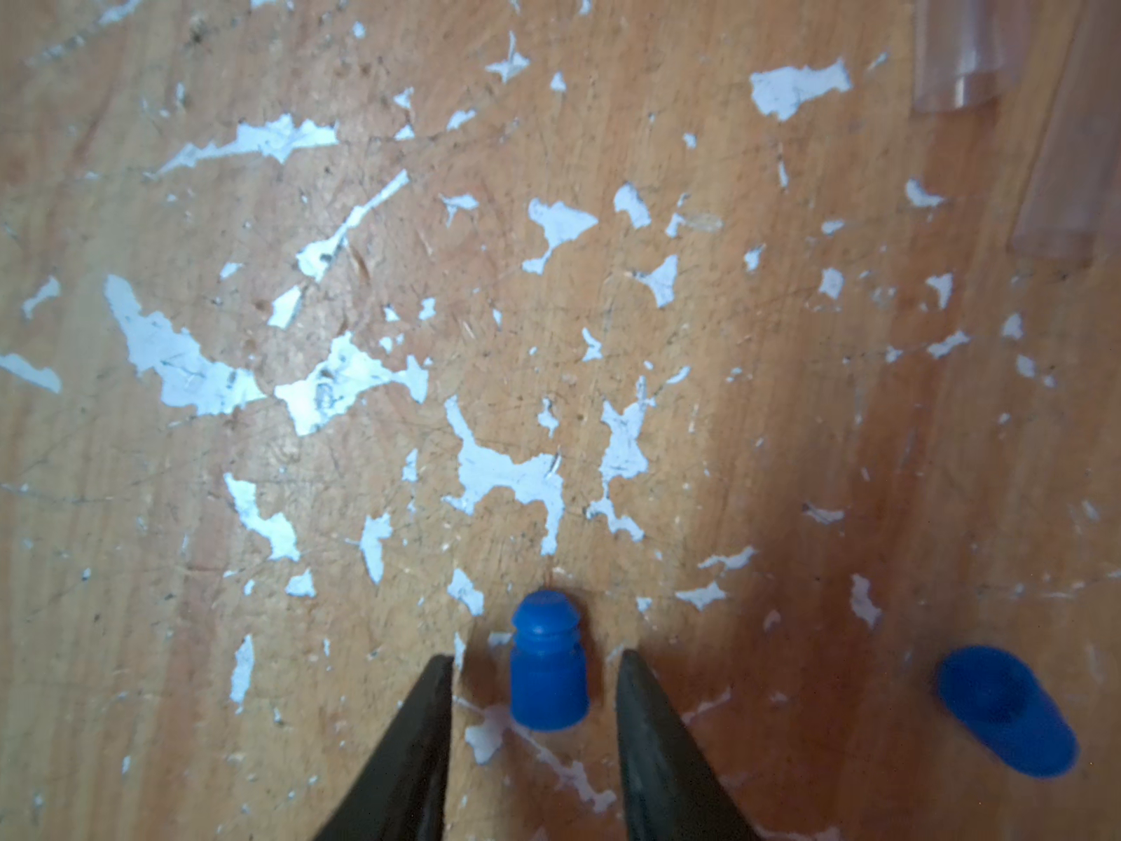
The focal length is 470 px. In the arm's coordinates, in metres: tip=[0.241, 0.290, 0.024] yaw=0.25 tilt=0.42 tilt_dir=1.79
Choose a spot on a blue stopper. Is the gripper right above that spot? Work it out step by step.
Blue stopper: at (547, 673)
Going straight down, the gripper lands at: (539, 678)
Error right in the image ≈ 0.002 m
Error up in the image ≈ 0.004 m
Image right, in the arm's axes = (cos(yaw), sin(yaw)) = (cos(0.25), sin(0.25)) = (0.969, 0.247)
Image up, in the arm's axes = (-sin(yaw), cos(yaw)) = (-0.247, 0.969)
Move = error right * image right + error up * image up = 0.002 * (0.969, 0.247) + 0.004 * (-0.247, 0.969) = (0.001, 0.004) m
Target = tip + move = (0.241, 0.290) + (0.001, 0.004) = (0.242, 0.294) m
Distance to move = sqrt(0.001^2 + 0.004^2) = 0.004 m
Lined up (within 0.02 m)? 0.004 < 0.02, so yes
